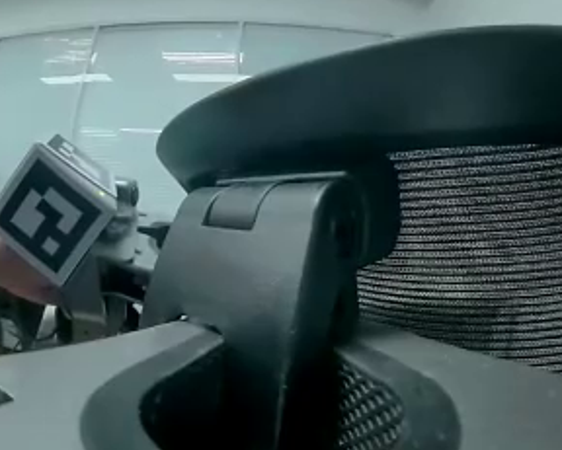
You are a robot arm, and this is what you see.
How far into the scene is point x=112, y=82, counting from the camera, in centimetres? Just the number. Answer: 163.6
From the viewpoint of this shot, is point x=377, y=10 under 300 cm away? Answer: yes
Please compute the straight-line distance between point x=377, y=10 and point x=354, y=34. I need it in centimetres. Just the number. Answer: 29.7
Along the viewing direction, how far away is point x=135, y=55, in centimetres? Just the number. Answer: 163.4
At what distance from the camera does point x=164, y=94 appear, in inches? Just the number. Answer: 65.3
